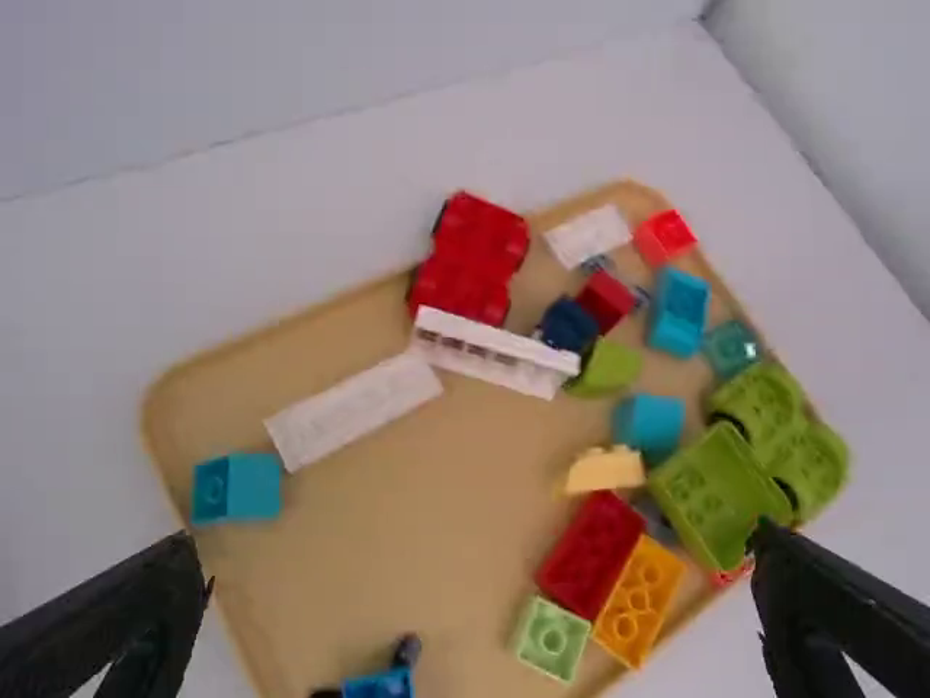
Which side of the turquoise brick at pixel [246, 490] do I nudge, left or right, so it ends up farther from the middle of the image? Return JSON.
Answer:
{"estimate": "right"}
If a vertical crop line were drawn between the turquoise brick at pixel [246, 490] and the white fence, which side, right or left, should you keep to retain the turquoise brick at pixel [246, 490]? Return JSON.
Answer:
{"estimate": "left"}
